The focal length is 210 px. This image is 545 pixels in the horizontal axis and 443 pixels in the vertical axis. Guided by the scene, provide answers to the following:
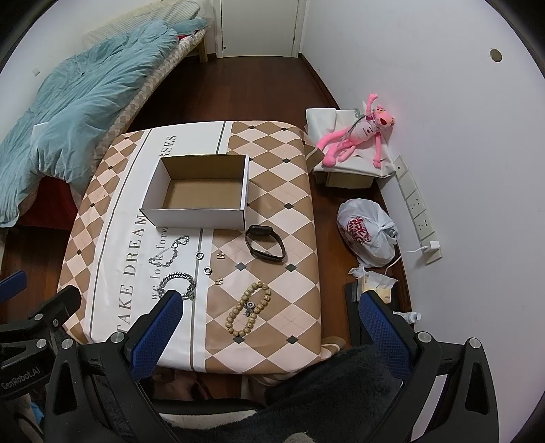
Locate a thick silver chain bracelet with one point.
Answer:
[177,283]

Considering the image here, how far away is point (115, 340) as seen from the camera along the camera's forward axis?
0.060 meters

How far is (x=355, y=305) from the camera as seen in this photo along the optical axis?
0.728 metres

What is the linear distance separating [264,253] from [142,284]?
8.95 inches

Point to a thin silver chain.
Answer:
[169,252]

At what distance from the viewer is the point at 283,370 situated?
278 mm

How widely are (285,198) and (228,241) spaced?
13.8cm

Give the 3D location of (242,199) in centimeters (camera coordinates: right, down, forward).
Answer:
(-4.3, -5.0, 31.7)

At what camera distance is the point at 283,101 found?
131.4 centimetres

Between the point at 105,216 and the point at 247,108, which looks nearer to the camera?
the point at 105,216

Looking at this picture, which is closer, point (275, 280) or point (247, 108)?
point (275, 280)

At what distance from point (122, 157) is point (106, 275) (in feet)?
1.058

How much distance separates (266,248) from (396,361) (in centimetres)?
30.4

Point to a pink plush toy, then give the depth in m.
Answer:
(358, 136), 0.799 m

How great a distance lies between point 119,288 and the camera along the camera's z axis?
1.004ft

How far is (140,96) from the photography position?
62.7cm

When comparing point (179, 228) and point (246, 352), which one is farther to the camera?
point (179, 228)

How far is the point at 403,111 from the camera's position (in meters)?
0.609

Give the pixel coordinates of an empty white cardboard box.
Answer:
[201, 190]

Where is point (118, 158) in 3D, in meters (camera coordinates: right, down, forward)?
(-0.418, -0.202, 0.437)

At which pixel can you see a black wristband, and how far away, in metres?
[265,243], 0.365 metres

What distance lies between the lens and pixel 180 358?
0.885 feet

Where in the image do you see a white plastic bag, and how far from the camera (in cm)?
[368,234], 68.1 cm
